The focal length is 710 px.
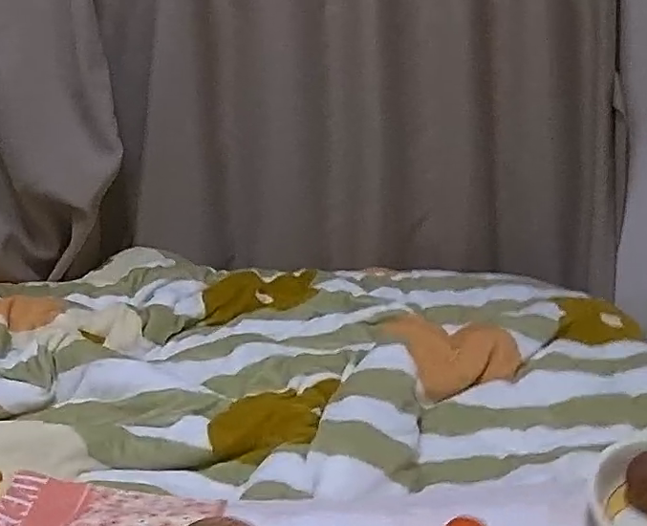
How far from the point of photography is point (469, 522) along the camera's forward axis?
1.413ft

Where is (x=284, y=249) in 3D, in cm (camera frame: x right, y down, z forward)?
(-8.8, -3.2, 163.8)

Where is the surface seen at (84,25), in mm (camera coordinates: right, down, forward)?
(-445, -487, 1298)

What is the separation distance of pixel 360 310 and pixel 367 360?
26.4 cm

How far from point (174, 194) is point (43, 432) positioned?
788 mm

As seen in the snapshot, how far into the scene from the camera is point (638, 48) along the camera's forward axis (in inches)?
55.15

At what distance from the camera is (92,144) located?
1.356 metres

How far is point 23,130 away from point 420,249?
910 millimetres

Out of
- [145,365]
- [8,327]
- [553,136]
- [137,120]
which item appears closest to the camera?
[145,365]

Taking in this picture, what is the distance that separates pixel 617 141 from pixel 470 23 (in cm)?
40.3

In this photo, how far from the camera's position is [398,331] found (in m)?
1.114

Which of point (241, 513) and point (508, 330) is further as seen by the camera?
point (508, 330)

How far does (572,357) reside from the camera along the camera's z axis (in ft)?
3.708

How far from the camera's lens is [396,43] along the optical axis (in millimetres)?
1495

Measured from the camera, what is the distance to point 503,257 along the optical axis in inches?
67.93

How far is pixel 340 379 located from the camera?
1027mm

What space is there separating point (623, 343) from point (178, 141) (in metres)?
0.965

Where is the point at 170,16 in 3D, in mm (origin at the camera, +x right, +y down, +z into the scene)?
(-294, -516, 1383)

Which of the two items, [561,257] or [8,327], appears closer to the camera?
[8,327]

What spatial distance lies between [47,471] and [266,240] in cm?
90.3

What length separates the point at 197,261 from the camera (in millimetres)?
1604

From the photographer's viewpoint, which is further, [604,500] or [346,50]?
[346,50]

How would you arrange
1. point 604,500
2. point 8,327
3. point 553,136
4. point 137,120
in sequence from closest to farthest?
point 604,500, point 8,327, point 137,120, point 553,136
